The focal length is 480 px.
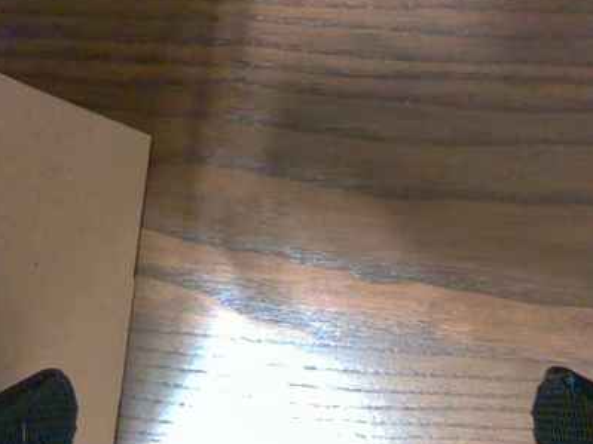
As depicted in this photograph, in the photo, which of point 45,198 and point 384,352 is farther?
point 384,352

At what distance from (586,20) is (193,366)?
0.526ft

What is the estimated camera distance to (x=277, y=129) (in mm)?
152

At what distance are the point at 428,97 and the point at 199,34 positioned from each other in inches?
2.92

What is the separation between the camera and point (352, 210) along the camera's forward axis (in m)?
0.150

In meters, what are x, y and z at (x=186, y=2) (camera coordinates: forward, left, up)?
(0.153, 0.035, 0.070)

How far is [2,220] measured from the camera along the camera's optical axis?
91 mm

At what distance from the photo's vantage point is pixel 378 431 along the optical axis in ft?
0.495

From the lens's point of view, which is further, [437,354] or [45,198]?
[437,354]

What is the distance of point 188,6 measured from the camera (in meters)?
0.153

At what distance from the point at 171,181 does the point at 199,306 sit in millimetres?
41

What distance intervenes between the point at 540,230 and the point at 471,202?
0.022m

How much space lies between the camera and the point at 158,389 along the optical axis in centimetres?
15.8

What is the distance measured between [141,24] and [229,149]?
1.94 inches

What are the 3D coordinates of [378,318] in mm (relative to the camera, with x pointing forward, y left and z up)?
(150, -26, -30)

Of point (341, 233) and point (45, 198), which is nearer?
point (45, 198)

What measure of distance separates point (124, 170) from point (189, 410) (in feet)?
0.264

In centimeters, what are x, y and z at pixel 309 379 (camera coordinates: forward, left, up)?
(15.3, -0.4, -5.0)

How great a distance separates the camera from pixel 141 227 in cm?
15.7

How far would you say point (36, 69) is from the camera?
159mm

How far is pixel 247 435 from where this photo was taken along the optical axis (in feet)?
0.509
